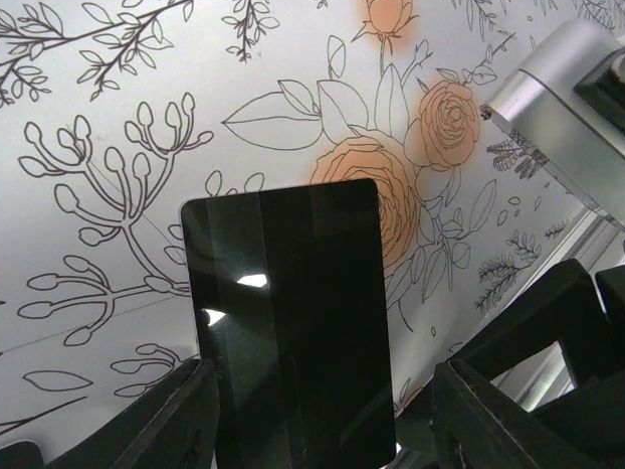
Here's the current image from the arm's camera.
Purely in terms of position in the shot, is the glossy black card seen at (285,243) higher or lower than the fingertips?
higher
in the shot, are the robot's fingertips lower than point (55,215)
yes
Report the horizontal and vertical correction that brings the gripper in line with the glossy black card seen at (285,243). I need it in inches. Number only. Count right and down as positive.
-0.4, -0.9
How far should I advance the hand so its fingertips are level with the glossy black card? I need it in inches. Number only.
0.9
